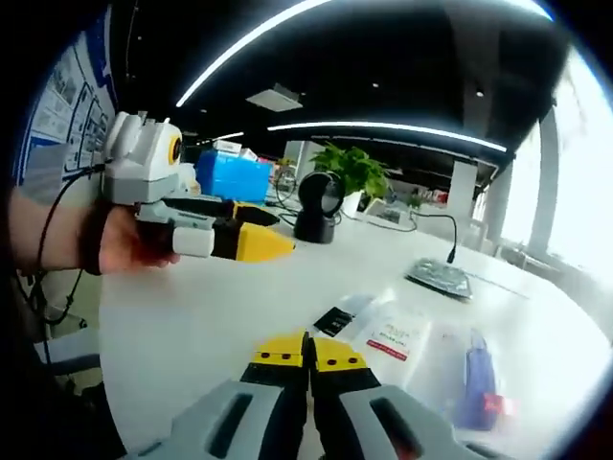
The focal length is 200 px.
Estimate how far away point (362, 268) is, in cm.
30.6
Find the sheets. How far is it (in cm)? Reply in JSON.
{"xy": [397, 335], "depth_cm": 15.0}
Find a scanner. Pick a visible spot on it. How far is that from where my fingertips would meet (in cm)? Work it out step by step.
Where the fingertips would meet: pixel (335, 319), depth ≈ 12.8 cm
Scanner: pixel (318, 207), depth ≈ 37.3 cm
Ahead = object depth - fingertip depth = 37.3 - 12.8 = 24.5 cm
Right of the fingertips ≈ -1.2 cm
Down from the fingertips ≈ -10.9 cm
Total distance = sqrt(ahead^2 + right^2 + down^2) = sqrt(24.5^2 + (-1.2)^2 + (-10.9)^2) = 26.8 cm
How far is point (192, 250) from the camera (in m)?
0.13
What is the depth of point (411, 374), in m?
0.11
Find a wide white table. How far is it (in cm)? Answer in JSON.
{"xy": [192, 326], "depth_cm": 11.8}
